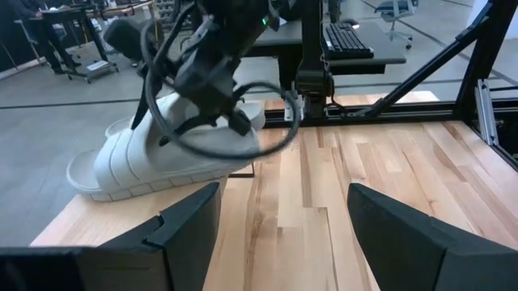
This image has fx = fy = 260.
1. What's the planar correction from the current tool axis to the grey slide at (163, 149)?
The gripper should go 13.6 cm to the left and 6.0 cm down.
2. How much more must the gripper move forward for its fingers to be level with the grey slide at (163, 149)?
21.4 cm in the pointing direction.
